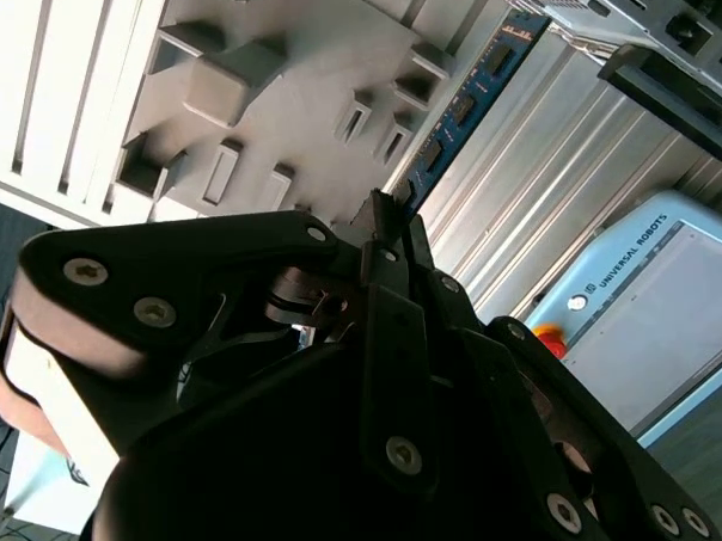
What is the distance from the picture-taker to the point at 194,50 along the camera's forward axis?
0.31 meters

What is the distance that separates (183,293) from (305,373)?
0.083 feet

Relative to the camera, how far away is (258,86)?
256 mm

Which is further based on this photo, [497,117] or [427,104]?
[497,117]

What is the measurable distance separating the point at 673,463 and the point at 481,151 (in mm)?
2208

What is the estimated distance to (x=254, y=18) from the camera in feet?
1.11

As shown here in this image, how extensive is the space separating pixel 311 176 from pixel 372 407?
34.6cm

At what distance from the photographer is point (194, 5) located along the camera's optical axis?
0.33 meters

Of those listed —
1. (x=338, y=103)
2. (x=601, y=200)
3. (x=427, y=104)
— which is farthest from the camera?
(x=601, y=200)

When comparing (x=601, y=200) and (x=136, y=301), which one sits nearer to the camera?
(x=136, y=301)

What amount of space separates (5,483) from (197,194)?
7.113 ft

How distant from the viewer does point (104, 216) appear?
16.95 inches

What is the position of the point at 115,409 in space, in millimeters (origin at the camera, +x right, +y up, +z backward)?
(-37, -21, -71)

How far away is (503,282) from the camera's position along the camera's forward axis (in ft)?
1.52

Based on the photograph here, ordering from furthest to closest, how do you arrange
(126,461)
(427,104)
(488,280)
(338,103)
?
1. (488,280)
2. (338,103)
3. (427,104)
4. (126,461)

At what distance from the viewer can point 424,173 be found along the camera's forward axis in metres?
0.16

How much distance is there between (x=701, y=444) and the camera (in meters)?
1.92

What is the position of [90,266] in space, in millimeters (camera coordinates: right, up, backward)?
(-45, 1, -78)

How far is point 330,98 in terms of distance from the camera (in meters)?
0.37

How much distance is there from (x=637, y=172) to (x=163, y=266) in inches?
16.83

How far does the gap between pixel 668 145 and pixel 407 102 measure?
0.731 feet

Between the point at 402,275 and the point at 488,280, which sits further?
the point at 488,280

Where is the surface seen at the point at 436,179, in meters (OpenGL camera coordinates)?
(0.024, 0.029, -0.151)
